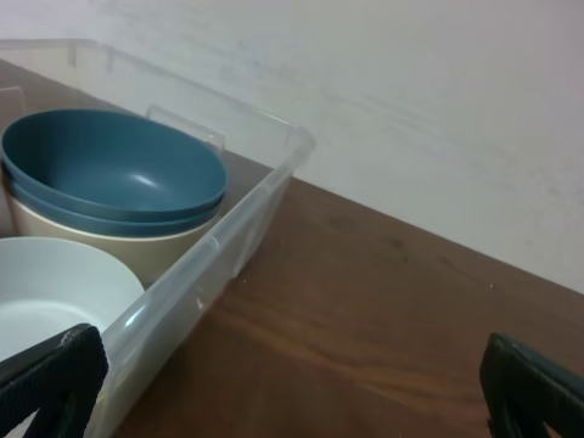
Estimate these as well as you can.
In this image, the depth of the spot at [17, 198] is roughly 25.4 centimeters.
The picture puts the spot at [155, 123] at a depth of 37.6 centimeters.
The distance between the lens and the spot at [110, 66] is 41.0 centimeters.
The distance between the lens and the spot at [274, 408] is 28.1 centimeters.
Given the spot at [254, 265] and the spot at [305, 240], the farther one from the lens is the spot at [305, 240].
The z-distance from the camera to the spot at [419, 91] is 54.4 centimeters.
